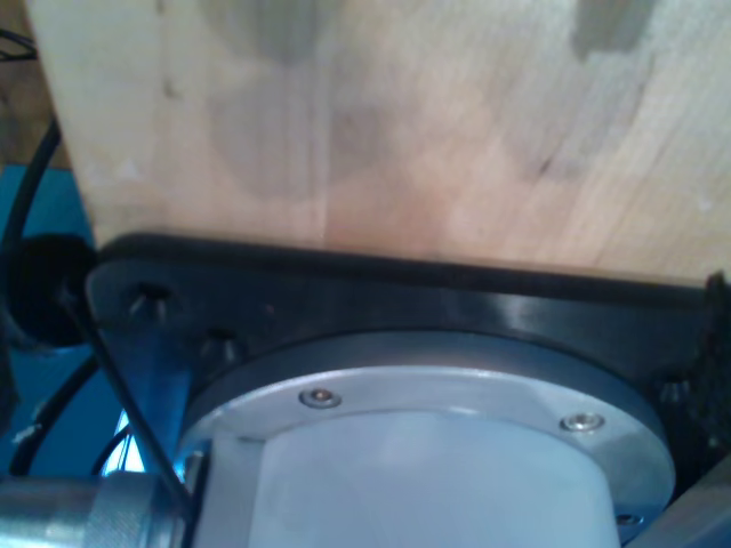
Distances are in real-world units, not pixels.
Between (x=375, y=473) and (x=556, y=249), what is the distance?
0.185 feet

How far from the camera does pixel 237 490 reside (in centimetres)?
14.9

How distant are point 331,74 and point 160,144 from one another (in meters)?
0.031

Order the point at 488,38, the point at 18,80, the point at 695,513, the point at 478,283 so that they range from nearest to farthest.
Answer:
the point at 488,38 < the point at 478,283 < the point at 695,513 < the point at 18,80

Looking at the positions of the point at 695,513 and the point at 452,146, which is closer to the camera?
the point at 452,146

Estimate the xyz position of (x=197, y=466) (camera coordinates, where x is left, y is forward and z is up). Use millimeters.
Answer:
(36, 153, -41)

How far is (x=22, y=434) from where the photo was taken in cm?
20.8

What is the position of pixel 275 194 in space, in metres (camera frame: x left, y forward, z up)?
(0.015, 0.120, 0.015)

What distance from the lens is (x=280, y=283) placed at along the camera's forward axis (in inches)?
5.11

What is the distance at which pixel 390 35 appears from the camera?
0.317ft

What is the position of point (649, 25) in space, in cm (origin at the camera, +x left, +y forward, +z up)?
(-3.8, 9.4, 3.4)

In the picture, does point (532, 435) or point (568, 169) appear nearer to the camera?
point (568, 169)

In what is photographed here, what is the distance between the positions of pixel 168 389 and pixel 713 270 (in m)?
0.117

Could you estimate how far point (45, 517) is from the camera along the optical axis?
14.6cm

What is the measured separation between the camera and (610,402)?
0.142 m

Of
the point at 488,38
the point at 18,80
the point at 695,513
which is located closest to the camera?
the point at 488,38

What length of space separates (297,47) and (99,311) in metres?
0.070

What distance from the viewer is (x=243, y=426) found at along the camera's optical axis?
15.2 centimetres

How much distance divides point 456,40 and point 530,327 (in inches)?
2.41

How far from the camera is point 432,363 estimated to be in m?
0.133

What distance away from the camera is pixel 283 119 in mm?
108

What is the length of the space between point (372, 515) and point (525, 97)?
3.24 inches

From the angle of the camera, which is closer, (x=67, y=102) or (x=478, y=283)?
(x=67, y=102)
